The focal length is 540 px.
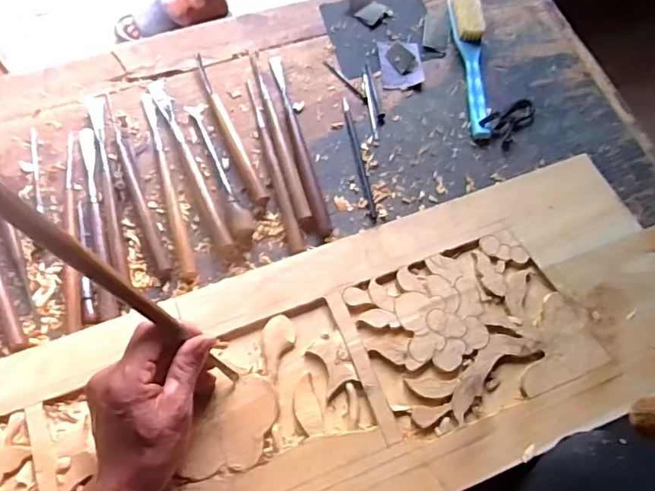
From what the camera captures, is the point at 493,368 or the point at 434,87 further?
the point at 434,87

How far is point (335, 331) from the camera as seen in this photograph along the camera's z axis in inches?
20.58

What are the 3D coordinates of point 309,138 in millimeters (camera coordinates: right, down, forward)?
(-22, -131, 657)

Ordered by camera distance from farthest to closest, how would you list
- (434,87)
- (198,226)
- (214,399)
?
(434,87) > (198,226) > (214,399)

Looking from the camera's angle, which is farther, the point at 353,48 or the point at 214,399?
the point at 353,48

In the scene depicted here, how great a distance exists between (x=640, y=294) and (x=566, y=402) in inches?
5.36

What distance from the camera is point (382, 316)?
0.527 m

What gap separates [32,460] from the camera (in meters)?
0.457

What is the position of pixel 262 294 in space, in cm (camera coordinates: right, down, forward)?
(-6.3, 4.8, 52.1)

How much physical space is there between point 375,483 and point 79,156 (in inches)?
19.16

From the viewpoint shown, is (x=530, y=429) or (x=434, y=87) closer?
(x=530, y=429)

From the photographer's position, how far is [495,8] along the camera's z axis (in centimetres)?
74.3

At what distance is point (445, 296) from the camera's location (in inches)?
21.19

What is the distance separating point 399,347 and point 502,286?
12.3cm

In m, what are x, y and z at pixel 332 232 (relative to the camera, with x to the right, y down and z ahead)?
(0.005, -0.014, 0.612)

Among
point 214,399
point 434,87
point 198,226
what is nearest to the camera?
point 214,399

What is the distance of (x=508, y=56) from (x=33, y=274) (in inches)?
25.33

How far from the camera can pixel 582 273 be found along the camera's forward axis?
0.545m

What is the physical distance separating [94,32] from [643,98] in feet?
4.411

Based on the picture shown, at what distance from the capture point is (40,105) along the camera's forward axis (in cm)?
65.6

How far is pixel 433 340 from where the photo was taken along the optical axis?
523 mm

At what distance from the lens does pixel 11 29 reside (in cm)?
133.8

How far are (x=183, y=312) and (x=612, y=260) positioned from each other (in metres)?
0.431
